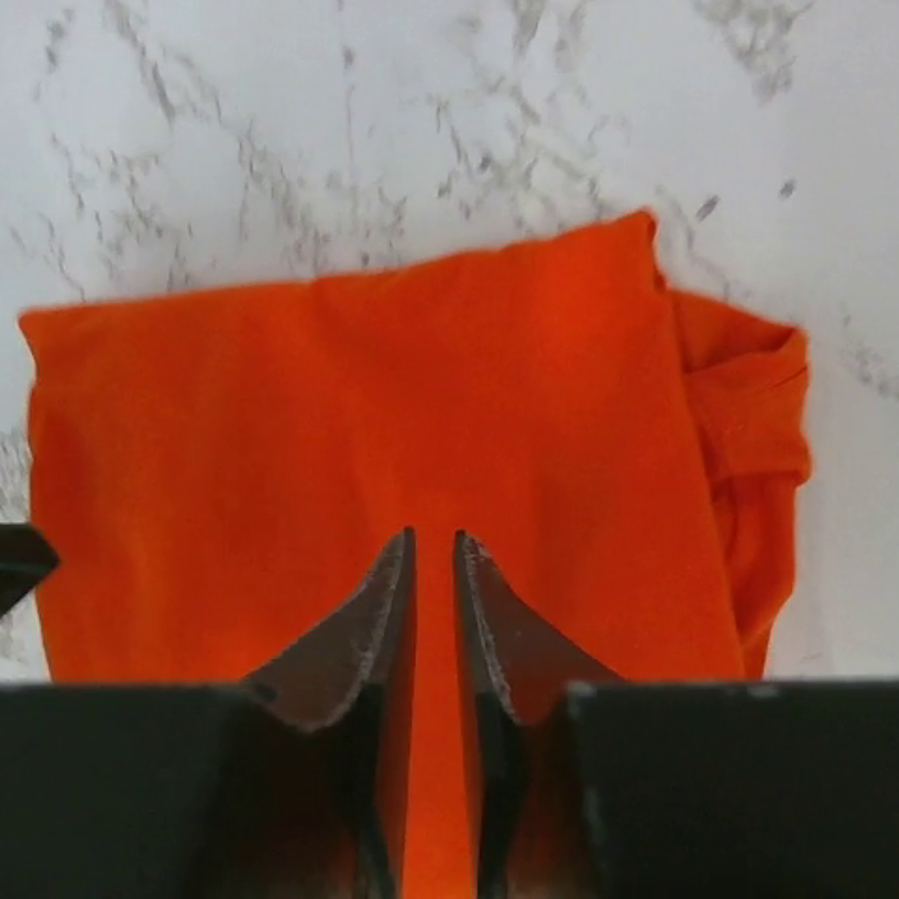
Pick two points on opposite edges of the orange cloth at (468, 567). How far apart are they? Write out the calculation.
Physical size: about 23.7 cm
Endpoints: (45, 636), (792, 515)
Size in the image = sqrt((792 - 45)^2 + (636 - 515)^2) = 757 px
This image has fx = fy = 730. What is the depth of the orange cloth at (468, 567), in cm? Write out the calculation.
Distance = focal length * physical size / size in the image = 730 * 23.7 / 757 = 22.9 cm
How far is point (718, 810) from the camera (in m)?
0.03
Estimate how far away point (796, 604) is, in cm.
23.3
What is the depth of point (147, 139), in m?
0.30
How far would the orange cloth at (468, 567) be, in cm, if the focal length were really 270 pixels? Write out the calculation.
Distance = focal length * physical size / size in the image = 270 * 23.7 / 757 = 8.5 cm
